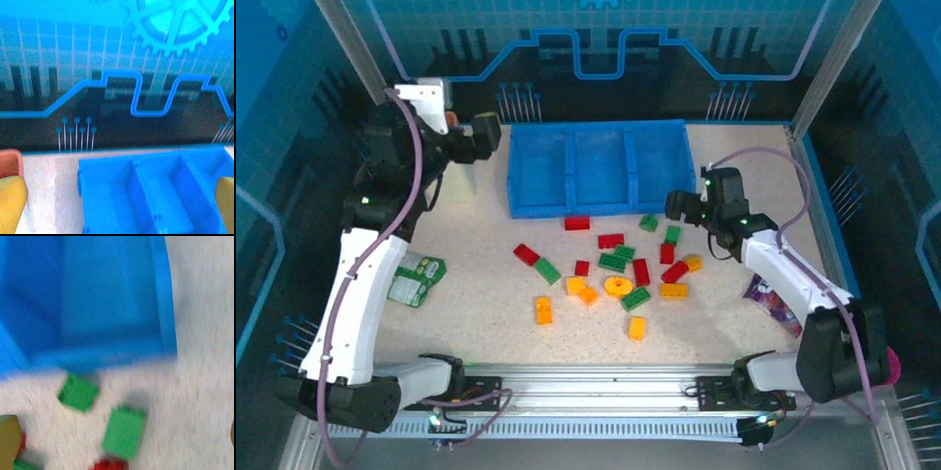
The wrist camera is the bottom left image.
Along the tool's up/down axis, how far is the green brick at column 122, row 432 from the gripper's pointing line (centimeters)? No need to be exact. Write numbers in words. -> down: nine centimetres
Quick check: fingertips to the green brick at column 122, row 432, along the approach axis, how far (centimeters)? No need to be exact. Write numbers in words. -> seven centimetres
